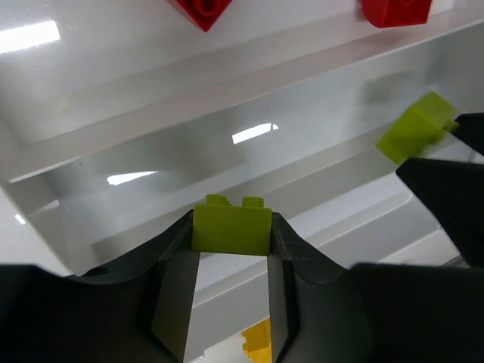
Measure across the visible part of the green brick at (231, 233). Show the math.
Real span ~ 2.0 cm
Edges: (230, 253), (233, 206)
Apparent span = sqrt((233 - 230)**2 + (253 - 206)**2) = 47 px
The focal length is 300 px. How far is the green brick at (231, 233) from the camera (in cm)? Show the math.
Depth = focal length * real span / apparent span = 300 * 2.0 / 47 = 12.8 cm
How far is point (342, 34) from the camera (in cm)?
16.6
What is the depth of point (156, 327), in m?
0.074
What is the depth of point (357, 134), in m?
0.210
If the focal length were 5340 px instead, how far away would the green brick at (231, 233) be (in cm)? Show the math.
Depth = focal length * real span / apparent span = 5340 * 2.0 / 47 = 227.2 cm
